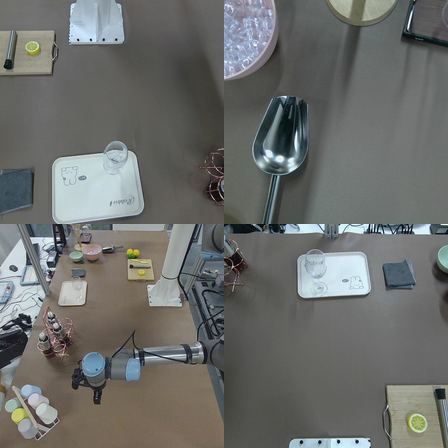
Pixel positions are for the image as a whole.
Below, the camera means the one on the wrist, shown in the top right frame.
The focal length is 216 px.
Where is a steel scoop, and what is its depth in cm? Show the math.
Pixel: (282, 137)
Edge pixels: (254, 159), (304, 159)
Size in the image = 304 - 254 = 50 px
True size ≈ 8.8 cm
Depth = focal length * true size / size in the image = 216 * 8.8 / 50 = 38.0 cm
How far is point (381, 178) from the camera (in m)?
0.42
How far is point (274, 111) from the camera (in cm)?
40.2
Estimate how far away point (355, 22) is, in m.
0.43
